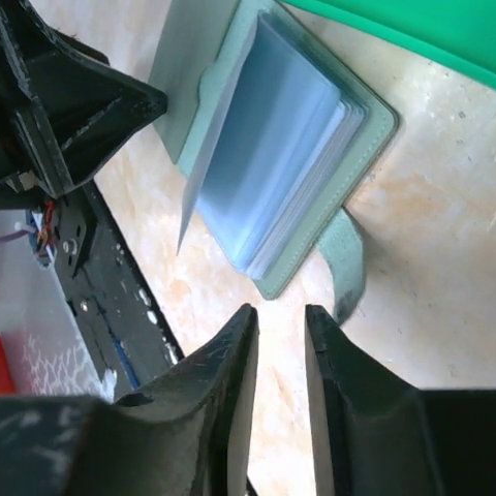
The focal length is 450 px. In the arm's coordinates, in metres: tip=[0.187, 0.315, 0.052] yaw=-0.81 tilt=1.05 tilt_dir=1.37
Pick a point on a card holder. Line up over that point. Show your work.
Card holder: at (198, 59)
Going straight down, the gripper lands at: (356, 297)
Gap right in the picture: about -0.100 m
Gap up in the picture: about 0.114 m
Picture right, in the arm's axes = (cos(yaw), sin(yaw)) = (cos(-0.81), sin(-0.81)) = (0.689, -0.724)
Picture up, in the arm's axes = (-sin(yaw), cos(yaw)) = (0.724, 0.689)
Move = gap right * picture right + gap up * picture up = -0.100 * (0.689, -0.724) + 0.114 * (0.724, 0.689) = (0.014, 0.151) m
New position = tip + move = (0.187, 0.315) + (0.014, 0.151) = (0.201, 0.466) m
Distance to move = sqrt(0.014^2 + 0.151^2) = 0.152 m
Lined up before moving (within 0.02 m)? 0.152 >= 0.02, so no
